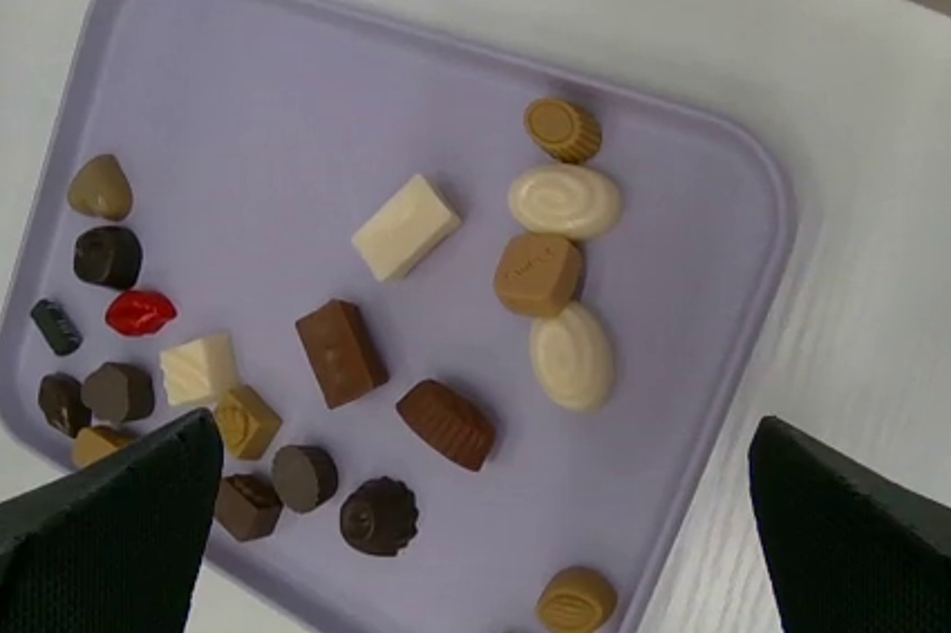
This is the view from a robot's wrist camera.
### Would nudging the camera leftward bring the tray at [262, 112] closer to the middle of the view?
[A] no [B] yes
[B]

### For someone facing the lens head-on, which arm, right or left, would have to reach across their body to touch the tray at [262, 112]?
[A] left [B] right
[A]

